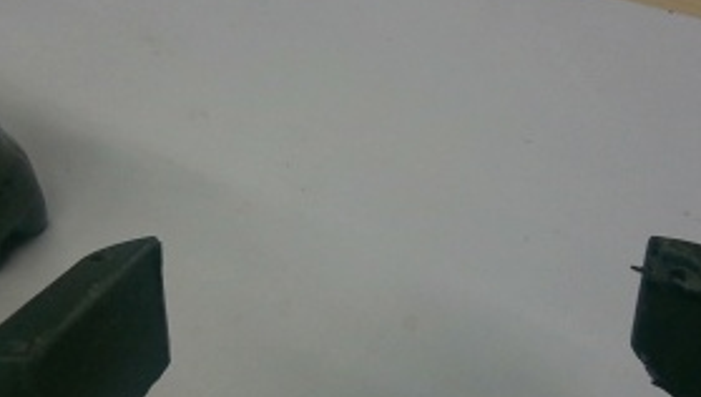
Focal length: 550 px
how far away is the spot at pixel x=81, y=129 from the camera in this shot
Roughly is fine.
about 27 cm
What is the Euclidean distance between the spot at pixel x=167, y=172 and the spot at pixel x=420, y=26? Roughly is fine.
about 17 cm
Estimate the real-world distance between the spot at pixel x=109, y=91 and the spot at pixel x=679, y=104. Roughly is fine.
about 29 cm
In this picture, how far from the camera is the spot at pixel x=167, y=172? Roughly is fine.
about 25 cm
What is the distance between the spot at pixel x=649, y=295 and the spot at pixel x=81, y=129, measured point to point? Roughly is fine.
about 26 cm
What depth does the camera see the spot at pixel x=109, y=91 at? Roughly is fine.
about 29 cm
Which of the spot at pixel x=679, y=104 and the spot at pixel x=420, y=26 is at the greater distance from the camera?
the spot at pixel x=420, y=26
